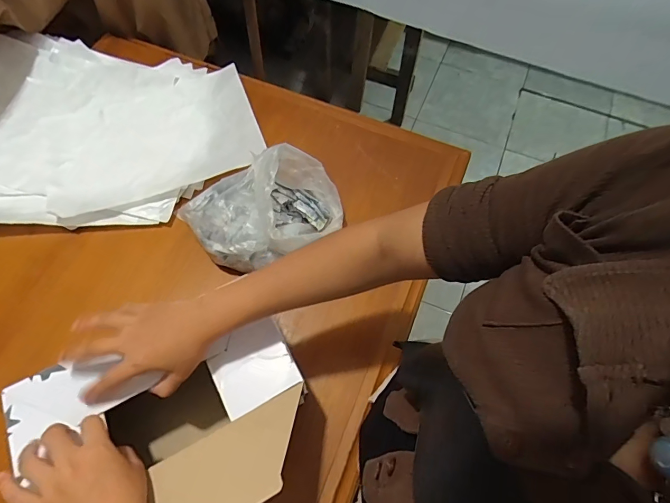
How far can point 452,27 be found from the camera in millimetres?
923

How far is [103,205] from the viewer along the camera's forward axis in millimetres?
622

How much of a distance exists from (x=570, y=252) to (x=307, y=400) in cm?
40.4

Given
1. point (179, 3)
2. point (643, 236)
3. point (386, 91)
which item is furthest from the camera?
point (386, 91)

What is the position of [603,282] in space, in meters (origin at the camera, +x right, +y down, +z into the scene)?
(0.133, 0.016, 0.200)

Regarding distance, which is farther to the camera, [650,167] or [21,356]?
[21,356]

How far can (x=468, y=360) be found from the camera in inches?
9.92

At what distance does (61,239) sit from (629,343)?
0.711 metres

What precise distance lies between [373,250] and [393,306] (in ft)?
0.774

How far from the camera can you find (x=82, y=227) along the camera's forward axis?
0.627 meters

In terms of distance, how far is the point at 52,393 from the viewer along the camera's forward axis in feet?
1.390

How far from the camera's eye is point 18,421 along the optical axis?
40.8 cm

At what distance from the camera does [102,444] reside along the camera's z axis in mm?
360

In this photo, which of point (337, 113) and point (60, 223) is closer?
point (60, 223)

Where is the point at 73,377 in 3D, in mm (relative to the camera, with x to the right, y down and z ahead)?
(-281, 136, 433)

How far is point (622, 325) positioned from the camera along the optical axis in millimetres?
176

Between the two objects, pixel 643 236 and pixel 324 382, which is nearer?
pixel 643 236

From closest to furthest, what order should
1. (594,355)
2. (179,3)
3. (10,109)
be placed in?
(594,355) → (10,109) → (179,3)

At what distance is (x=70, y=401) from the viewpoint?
42.2 cm

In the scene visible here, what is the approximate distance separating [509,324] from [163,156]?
0.625m

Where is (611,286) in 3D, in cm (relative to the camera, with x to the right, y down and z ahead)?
(13.5, 1.7, 19.6)

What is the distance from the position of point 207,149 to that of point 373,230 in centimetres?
41.9

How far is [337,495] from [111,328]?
32.9 centimetres
